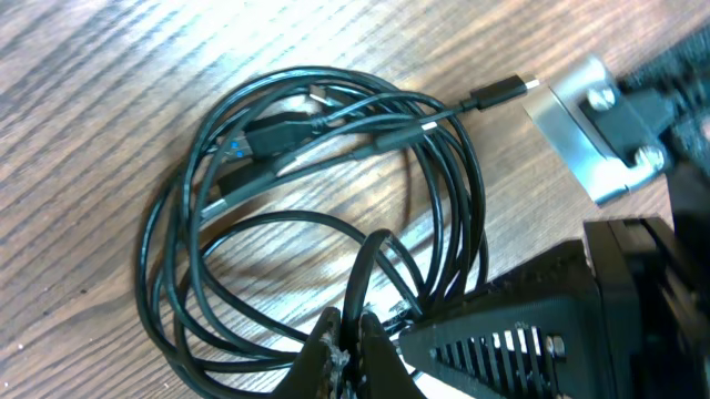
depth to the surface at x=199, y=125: 160 mm
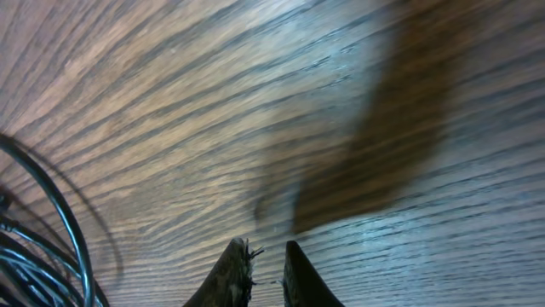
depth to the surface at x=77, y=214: 149 mm
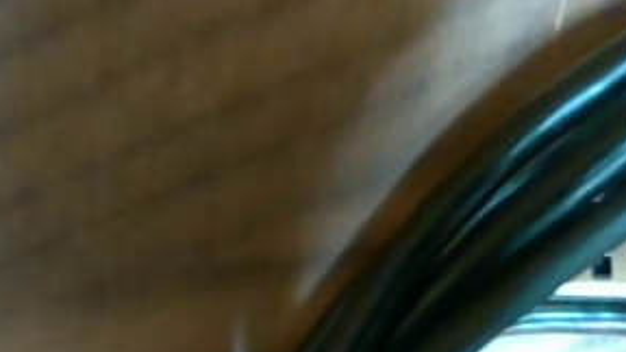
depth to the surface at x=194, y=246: 84 mm
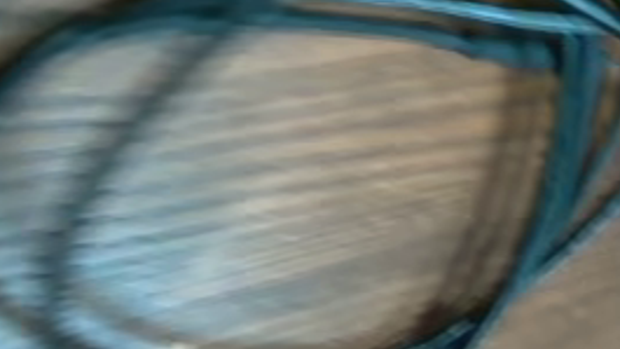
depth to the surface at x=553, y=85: 186 mm
